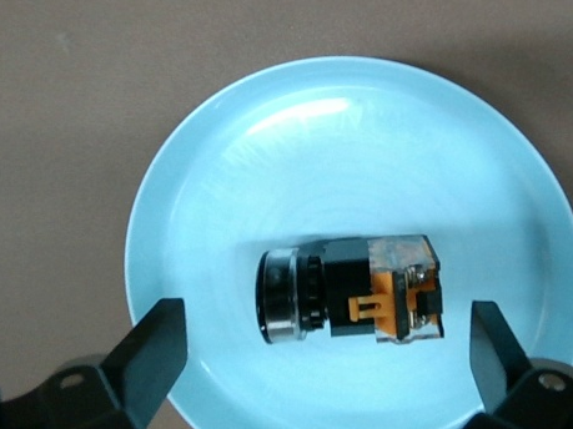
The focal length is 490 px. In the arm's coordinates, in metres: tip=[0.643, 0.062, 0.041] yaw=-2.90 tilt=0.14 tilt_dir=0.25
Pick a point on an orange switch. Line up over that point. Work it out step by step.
Orange switch: pixel (352, 289)
Spot straight below the gripper: (331, 320)
Error right in the picture ≈ 0.007 m
Error up in the picture ≈ 0.011 m
Picture right, in the arm's axes = (cos(yaw), sin(yaw)) = (cos(-2.90), sin(-2.90)) = (-0.971, -0.239)
Picture up, in the arm's axes = (-sin(yaw), cos(yaw)) = (0.239, -0.971)
Move = error right * picture right + error up * picture up = 0.007 * (-0.971, -0.239) + 0.011 * (0.239, -0.971) = (-0.004, -0.012) m
Target = tip + move = (0.643, 0.062) + (-0.004, -0.012) = (0.639, 0.050) m
Length of the move = sqrt((-0.004)^2 + (-0.012)^2) = 0.013 m
Lined up already (within 0.02 m)? 0.013 < 0.02, so yes
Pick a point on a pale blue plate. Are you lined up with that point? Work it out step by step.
Pale blue plate: pixel (267, 140)
Spot straight below the gripper: (331, 320)
Error right in the picture ≈ -0.031 m
Error up in the picture ≈ 0.062 m
Picture right, in the arm's axes = (cos(yaw), sin(yaw)) = (cos(-2.90), sin(-2.90)) = (-0.971, -0.239)
Picture up, in the arm's axes = (-sin(yaw), cos(yaw)) = (0.239, -0.971)
Move = error right * picture right + error up * picture up = -0.031 * (-0.971, -0.239) + 0.062 * (0.239, -0.971) = (0.045, -0.053) m
Target = tip + move = (0.643, 0.062) + (0.045, -0.053) = (0.688, 0.009) m
Length of the move = sqrt(0.045^2 + (-0.053)^2) = 0.070 m
Lined up (within 0.02 m)? 0.070 >= 0.02, so no
